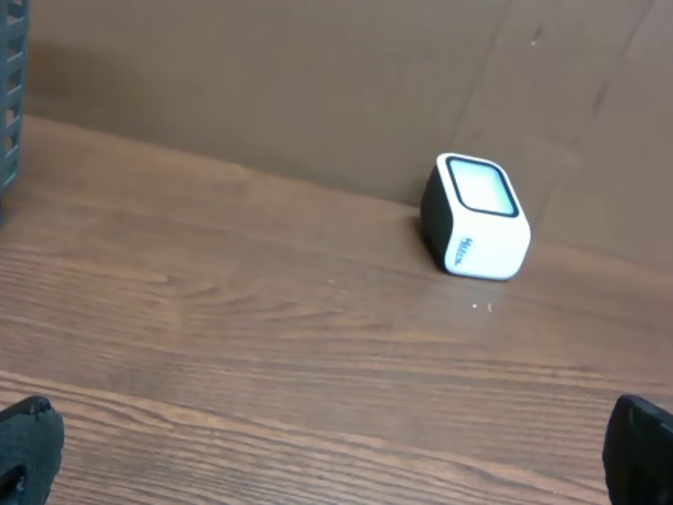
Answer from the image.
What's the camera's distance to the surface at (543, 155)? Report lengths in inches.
24.4
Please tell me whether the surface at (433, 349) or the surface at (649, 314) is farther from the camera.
surface at (649, 314)
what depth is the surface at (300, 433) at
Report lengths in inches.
11.8
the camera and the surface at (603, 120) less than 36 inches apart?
Yes.
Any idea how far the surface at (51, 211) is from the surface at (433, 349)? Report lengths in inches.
13.8
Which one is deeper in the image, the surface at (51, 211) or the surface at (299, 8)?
surface at (299, 8)
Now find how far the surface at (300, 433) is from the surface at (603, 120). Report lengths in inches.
20.6
